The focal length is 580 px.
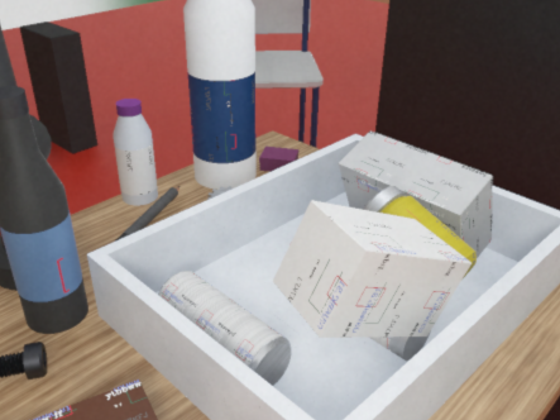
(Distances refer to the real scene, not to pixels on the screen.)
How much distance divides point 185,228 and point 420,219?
23.7cm

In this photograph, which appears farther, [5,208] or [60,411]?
[5,208]

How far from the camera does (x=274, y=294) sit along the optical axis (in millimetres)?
611

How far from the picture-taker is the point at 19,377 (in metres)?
0.511

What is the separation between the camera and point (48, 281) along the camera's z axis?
1.733ft

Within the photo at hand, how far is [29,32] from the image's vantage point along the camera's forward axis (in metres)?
2.562

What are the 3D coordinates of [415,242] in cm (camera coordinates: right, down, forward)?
(10.6, 2.5, 46.1)

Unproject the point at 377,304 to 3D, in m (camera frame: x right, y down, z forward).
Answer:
(0.073, 0.070, 0.437)

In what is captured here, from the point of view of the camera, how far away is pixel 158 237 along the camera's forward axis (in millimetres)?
582

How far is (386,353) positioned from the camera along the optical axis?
541mm

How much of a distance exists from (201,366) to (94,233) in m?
0.318

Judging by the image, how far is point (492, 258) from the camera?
0.671 meters

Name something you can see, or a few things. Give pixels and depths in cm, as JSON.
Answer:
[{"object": "can", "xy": [229, 324], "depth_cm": 49.5}, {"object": "block", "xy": [276, 158], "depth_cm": 84.2}, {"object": "marker", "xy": [151, 213], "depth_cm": 72.6}, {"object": "bottle", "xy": [34, 220], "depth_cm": 49.5}]

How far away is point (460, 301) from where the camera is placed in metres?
0.606

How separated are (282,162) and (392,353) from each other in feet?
1.229

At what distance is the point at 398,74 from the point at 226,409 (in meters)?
0.870

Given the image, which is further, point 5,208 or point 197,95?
point 197,95
